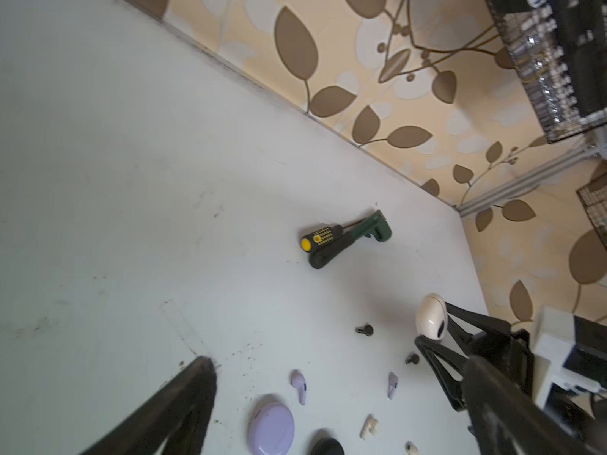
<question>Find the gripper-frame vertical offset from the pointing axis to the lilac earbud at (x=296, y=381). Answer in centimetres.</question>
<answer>down: 21.1</answer>
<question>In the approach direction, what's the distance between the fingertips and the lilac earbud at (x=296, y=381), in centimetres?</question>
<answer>13.9</answer>
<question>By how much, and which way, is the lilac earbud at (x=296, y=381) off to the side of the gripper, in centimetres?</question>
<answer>left: 5.1</answer>
